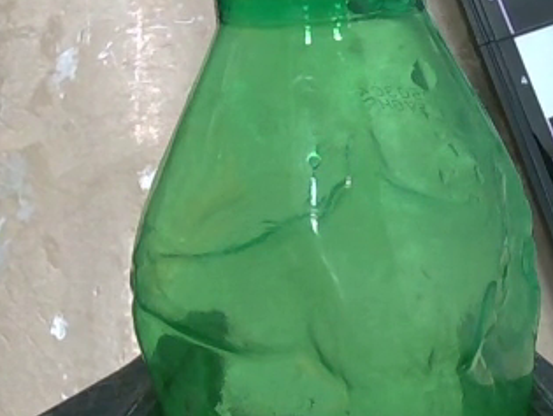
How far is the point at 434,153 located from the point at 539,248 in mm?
218

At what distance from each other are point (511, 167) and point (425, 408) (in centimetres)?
3.4

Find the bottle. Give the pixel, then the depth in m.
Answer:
(341, 325), 0.077 m

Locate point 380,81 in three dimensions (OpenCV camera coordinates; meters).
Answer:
(0.012, -0.014, 0.077)

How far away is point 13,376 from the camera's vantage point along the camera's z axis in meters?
0.28

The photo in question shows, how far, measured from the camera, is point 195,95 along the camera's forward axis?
87 millimetres

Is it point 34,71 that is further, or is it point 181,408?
point 34,71

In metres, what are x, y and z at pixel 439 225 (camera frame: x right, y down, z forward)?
(0.019, 0.002, 0.079)

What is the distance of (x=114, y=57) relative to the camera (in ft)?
0.99

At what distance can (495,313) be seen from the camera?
0.08 m

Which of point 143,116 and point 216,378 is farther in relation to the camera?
point 143,116

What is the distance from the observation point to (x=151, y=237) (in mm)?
90

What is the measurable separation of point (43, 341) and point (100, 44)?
0.408ft

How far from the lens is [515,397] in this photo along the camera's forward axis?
8.9 cm

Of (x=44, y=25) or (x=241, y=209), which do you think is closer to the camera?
(x=241, y=209)

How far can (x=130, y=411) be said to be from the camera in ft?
0.31

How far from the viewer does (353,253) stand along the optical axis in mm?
77
